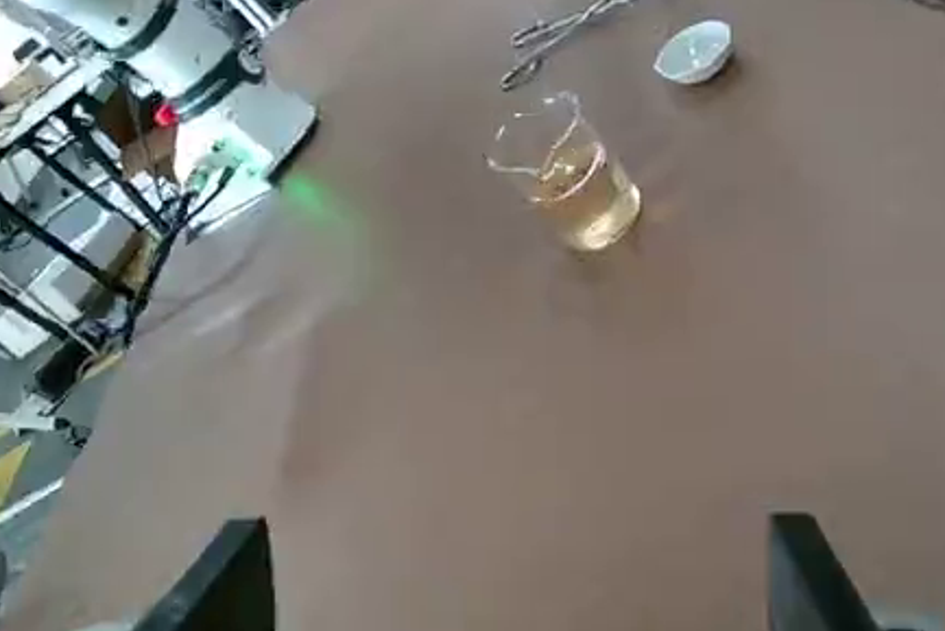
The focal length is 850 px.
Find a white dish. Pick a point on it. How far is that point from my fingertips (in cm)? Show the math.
Where the fingertips would meet: pixel (528, 518), depth ≈ 15.6 cm
White dish: pixel (695, 55), depth ≈ 69.9 cm
Ahead = object depth − fingertip depth = 69.9 − 15.6 = 54.3 cm
Right of the fingertips ≈ 10.8 cm
Down from the fingertips ≈ -19.2 cm
Total distance = √(ahead² + right² + down²) = √(54.3² + 10.8² + (-19.2)²) = 58.6 cm
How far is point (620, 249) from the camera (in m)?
0.62
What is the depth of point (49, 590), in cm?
74.5
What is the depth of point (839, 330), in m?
0.47
